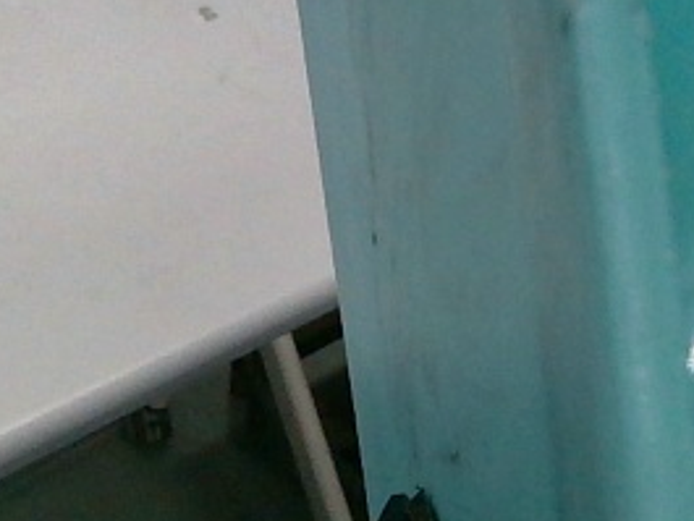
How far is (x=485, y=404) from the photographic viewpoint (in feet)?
0.272

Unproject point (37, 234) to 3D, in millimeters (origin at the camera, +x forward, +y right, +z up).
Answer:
(519, -150, 13)

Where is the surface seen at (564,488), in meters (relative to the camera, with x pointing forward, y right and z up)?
(0.066, 0.014, -0.014)

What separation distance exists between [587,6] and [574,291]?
0.016 meters

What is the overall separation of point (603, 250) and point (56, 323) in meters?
0.441

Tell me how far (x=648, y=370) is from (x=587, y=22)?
19 mm

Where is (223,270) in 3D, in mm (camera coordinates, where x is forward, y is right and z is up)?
(512, -58, -5)

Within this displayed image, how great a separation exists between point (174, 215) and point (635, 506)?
1.627 ft

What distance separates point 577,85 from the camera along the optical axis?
0.187 feet

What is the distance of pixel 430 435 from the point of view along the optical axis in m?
0.101

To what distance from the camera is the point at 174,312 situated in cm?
48.7

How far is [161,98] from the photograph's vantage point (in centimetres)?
62.1

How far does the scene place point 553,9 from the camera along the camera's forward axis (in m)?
0.058

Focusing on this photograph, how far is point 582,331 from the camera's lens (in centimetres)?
6.0

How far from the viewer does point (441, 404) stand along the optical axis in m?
0.096

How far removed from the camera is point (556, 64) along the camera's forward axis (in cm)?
5.8
